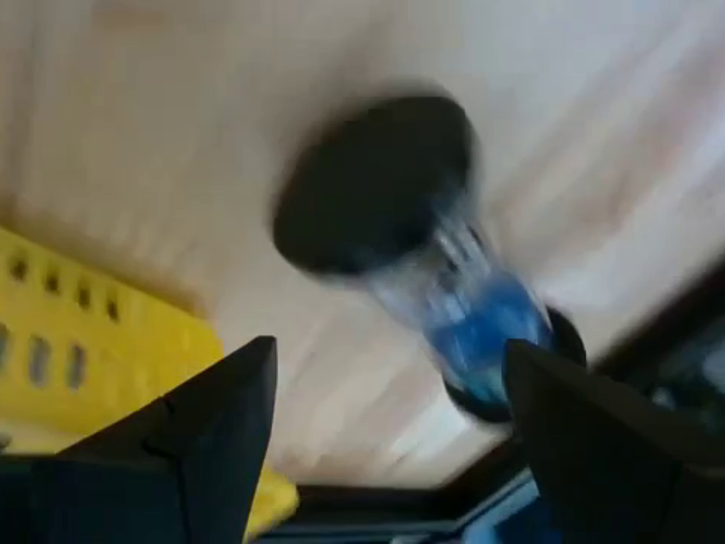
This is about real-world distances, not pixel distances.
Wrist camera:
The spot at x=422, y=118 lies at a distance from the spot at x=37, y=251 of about 9.7 centimetres.
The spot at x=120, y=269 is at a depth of 12.9 centimetres.
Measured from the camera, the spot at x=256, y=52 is 10.4 centimetres away.
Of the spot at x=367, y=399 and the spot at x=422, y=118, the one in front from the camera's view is the spot at x=422, y=118.
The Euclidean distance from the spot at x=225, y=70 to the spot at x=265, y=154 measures 2.2 centimetres.
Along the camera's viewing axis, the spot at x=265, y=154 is 12.0 centimetres out.
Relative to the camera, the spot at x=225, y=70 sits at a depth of 10.4 centimetres.
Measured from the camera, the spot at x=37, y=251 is 11.3 centimetres away.
